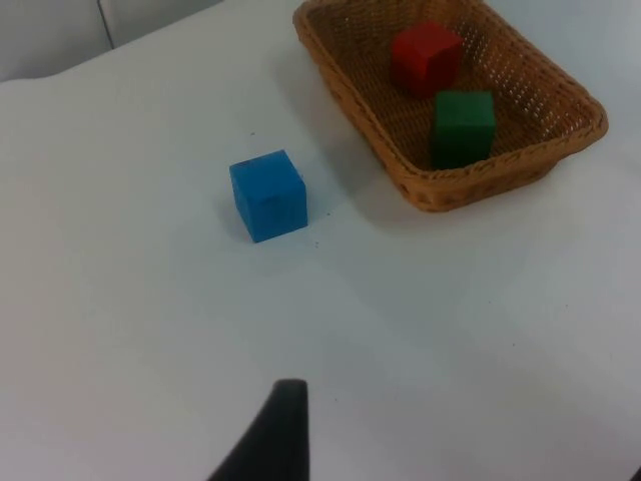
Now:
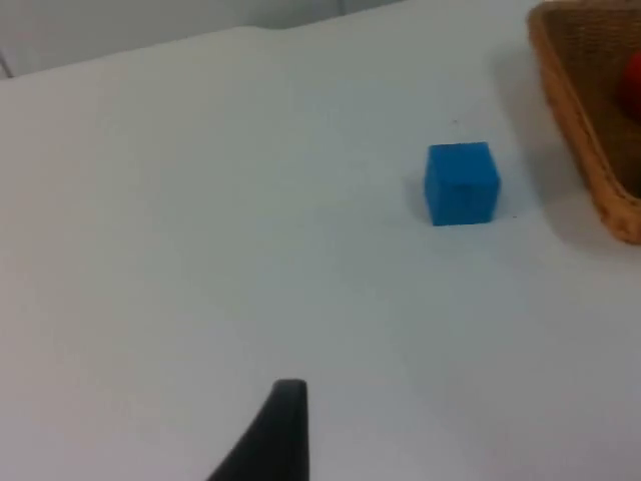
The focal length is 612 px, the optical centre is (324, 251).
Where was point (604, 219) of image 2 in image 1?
[406, 196]
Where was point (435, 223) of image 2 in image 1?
[255, 241]
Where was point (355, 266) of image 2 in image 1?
[184, 305]
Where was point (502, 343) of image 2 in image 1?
[345, 340]
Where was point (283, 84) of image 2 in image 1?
[63, 132]
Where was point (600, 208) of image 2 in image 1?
[401, 187]
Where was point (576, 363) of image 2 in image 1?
[414, 339]
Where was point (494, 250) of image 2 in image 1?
[317, 251]
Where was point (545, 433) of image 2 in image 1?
[403, 415]
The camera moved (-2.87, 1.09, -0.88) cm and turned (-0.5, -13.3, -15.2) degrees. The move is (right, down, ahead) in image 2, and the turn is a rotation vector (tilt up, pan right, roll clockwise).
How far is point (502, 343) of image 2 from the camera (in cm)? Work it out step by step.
Match in image 1: (345, 340)
Lens distortion: small
Corrected for the turn = (345, 340) rotated by (0.5, 13.3, 15.2) degrees = (465, 359)
Parallax in x = 465 − 502 = -37 px
Pixels from centre = 465 − 324 = 141 px
Depth = (focal length × move right − pixels from centre × move ahead) / parallax = (612 × (-2.87) − 141 × (-0.88)) / (-37) = (-1756.44 − (-124.08)) / (-37) = -1632.36 / (-37) = 44.1 cm
